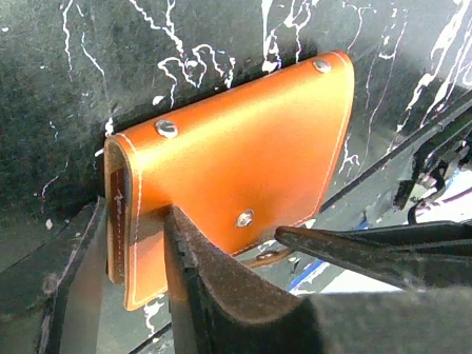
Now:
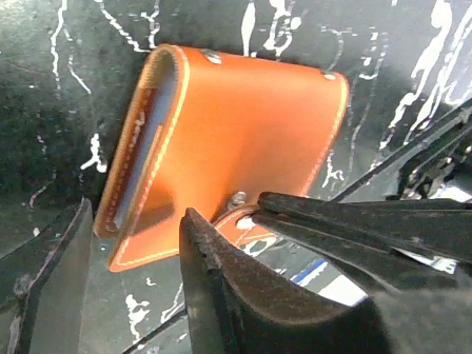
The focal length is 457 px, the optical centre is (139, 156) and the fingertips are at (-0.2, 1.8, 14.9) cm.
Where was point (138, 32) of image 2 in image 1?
[154, 7]
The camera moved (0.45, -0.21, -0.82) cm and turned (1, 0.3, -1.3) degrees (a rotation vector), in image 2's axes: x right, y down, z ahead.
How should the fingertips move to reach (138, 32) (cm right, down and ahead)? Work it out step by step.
Same point in image 1: (154, 7)
Lens distortion: small
Corrected for the turn = (154, 7) rotated by (-1, -0.3, 1.3) degrees = (155, 16)
Disparity in x = 155 − 138 = 17 px
Pixels from centre = 155 − 139 = 16 px
Depth = (focal length × move right − pixels from centre × move ahead) / disparity = (457 × 0.45 − 16 × (-0.82)) / 17 = (205.65 − (-13.12)) / 17 = 218.77 / 17 = 12.9 cm
Right of the camera = (x − centre x) × depth / focal length = (138 − 139) × 12.9 / 457 = 0.0 cm
Down from the camera = (y − centre y) × depth / focal length = (32 − 156) × 12.9 / 457 = -3.5 cm
From the fingertips = (right, down, depth) − fingertips = (0.0, -3.5, 12.9) − (-0.2, 1.8, 14.9) = (0.2, -5.3, -2.0) cm
If I closed now, would that point be between the fingertips? no
